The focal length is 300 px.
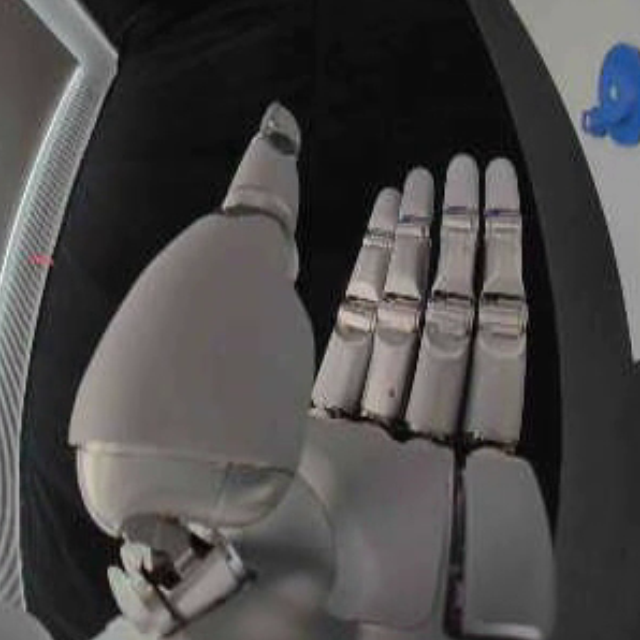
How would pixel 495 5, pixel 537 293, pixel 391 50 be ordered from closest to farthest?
pixel 495 5
pixel 537 293
pixel 391 50

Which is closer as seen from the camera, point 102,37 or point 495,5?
point 495,5

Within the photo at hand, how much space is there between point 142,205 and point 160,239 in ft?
0.664

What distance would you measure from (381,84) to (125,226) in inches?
39.97

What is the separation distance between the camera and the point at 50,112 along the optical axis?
110.0 centimetres

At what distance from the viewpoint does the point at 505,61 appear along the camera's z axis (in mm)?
283

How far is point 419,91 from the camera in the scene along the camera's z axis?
0.644 meters

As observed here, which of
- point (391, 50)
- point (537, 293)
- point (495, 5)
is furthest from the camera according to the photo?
point (391, 50)

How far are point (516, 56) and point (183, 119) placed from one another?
1.119m

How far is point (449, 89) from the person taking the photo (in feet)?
2.023

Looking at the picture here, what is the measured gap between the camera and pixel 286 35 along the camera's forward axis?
0.833 metres

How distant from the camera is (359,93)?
27.71 inches

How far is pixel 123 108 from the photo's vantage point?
1.180 metres

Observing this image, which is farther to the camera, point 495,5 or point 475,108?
point 475,108

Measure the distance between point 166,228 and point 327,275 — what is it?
23.35 inches

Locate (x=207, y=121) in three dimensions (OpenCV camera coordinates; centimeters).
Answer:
(-40.6, -56.2, 89.9)

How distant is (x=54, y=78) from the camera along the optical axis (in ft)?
3.579

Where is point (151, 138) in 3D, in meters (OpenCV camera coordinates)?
(-0.720, -0.595, 1.012)

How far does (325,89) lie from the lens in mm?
743

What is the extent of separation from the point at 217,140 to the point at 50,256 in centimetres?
117.6

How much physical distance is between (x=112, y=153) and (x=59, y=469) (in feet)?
4.028

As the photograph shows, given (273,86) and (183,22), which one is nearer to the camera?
(273,86)

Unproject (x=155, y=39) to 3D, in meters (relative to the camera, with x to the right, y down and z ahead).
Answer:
(-0.966, -1.280, 1.207)
